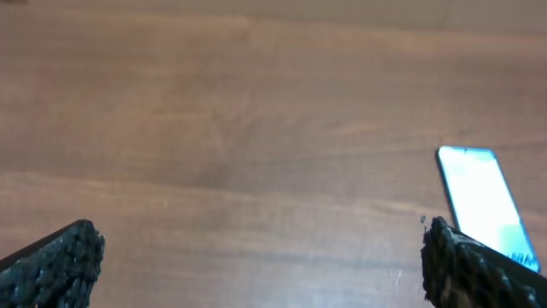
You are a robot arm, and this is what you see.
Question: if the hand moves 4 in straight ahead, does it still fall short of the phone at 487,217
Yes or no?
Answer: yes

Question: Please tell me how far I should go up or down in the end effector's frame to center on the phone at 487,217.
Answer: down by 8.3 in

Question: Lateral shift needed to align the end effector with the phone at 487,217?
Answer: right by 10.3 in

